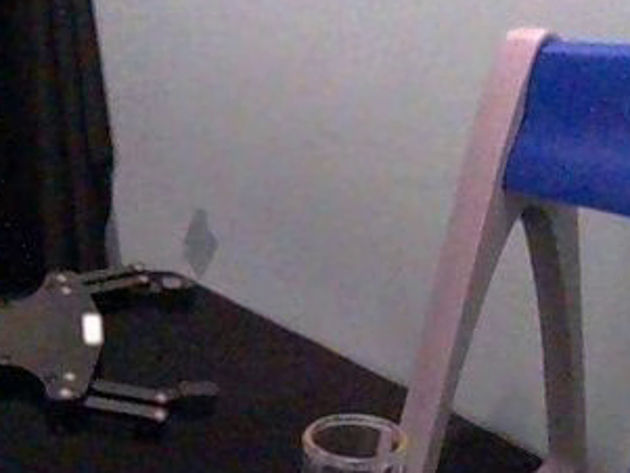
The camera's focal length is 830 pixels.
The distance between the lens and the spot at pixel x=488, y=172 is 14.9 in.
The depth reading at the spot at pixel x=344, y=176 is 26.3 in.
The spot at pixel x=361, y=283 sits 26.5 in from the camera.
